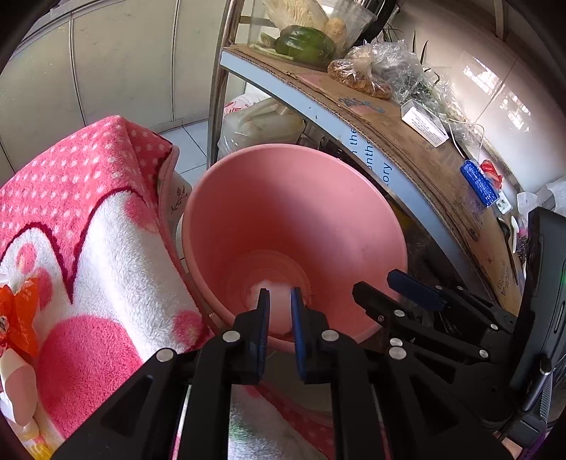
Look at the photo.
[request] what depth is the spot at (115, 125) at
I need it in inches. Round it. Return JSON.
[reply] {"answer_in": 6}
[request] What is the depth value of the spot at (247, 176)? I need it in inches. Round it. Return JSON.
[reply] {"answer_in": 10}
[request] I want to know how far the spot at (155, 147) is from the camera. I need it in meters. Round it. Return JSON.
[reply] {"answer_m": 0.21}
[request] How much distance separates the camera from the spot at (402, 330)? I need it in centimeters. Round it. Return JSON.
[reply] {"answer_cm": 10}
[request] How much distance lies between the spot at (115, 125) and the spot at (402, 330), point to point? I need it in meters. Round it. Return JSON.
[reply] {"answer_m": 0.29}
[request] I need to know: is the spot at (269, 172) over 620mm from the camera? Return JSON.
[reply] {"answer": false}
